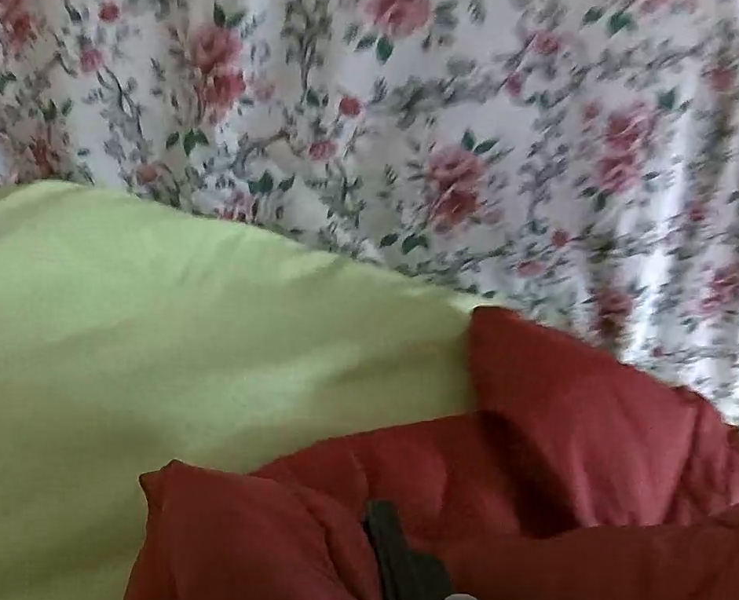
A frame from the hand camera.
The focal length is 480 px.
Nearer to camera: pixel (11,532), or pixel (159,316)? Answer in a sentence.
Answer: Of pixel (11,532) and pixel (159,316), the lower depth value goes to pixel (11,532).
From the camera's point of view, is pixel (65,483) or pixel (550,10) farther away? Answer in a sentence.
Answer: Checking pixel (550,10) against pixel (65,483), the farther from the camera turns out to be pixel (550,10).
Out of pixel (583,246) and pixel (558,78), which one is the farther away? Answer in a sentence.
Answer: As for pixel (583,246) and pixel (558,78), the farther away is pixel (583,246).
distance camera pixel (462,66)
Roughly is fine. Answer in a sentence.
Answer: Measured from the camera, pixel (462,66) is 25 cm away.
